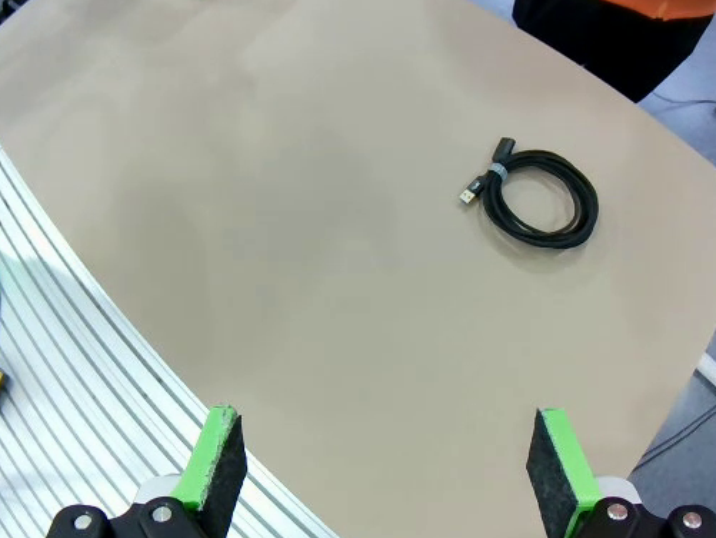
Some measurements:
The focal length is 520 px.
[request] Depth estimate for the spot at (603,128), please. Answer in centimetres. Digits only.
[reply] 56.3
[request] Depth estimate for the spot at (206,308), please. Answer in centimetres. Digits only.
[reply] 51.8
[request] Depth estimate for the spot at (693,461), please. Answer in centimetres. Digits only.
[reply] 119.1
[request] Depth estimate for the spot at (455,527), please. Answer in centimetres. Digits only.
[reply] 42.5
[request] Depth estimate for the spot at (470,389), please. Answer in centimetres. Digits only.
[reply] 46.9
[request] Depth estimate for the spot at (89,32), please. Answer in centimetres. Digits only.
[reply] 70.2
